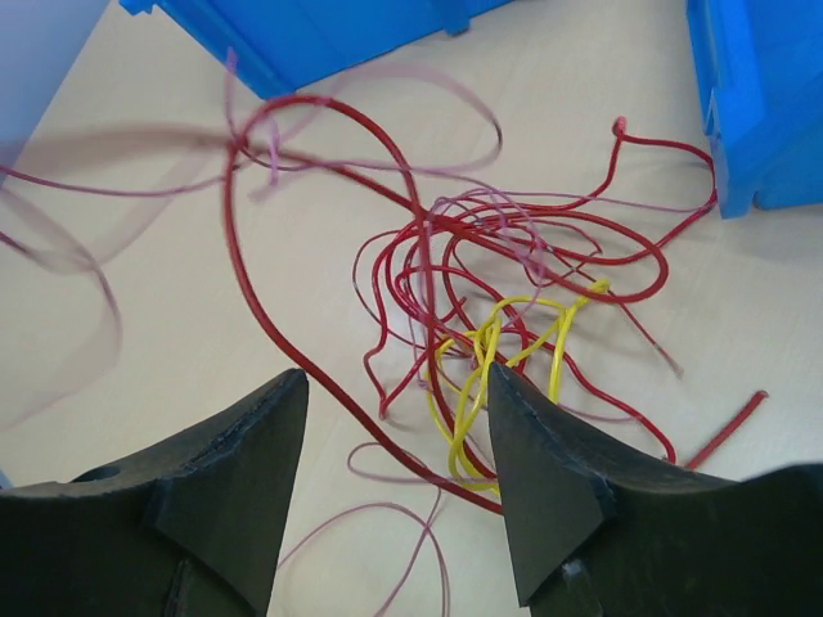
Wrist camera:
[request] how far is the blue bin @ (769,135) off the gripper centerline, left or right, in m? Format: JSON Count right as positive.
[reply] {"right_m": 0.121}
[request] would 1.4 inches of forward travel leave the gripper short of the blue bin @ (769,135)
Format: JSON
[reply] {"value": true}
